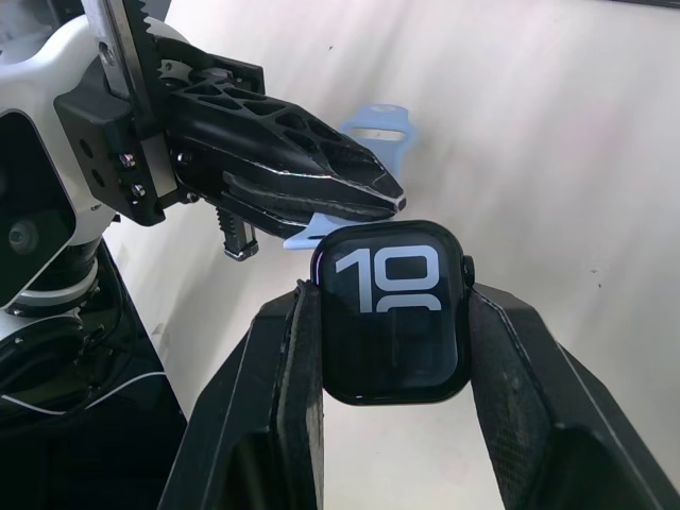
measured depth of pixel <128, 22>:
0.10 metres
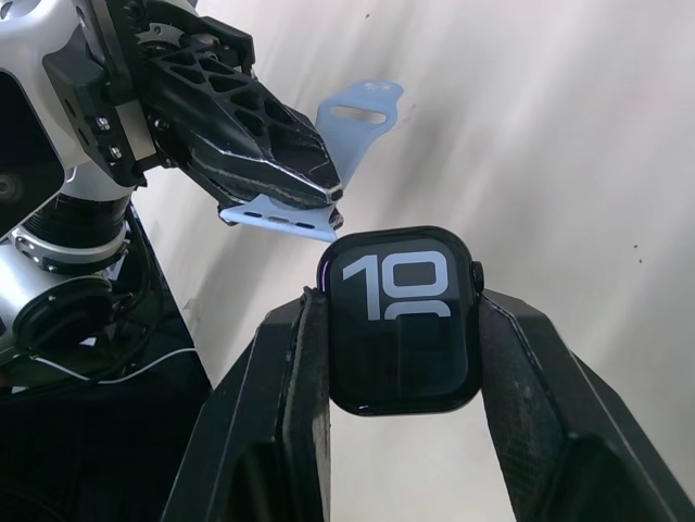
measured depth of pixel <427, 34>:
0.21 metres
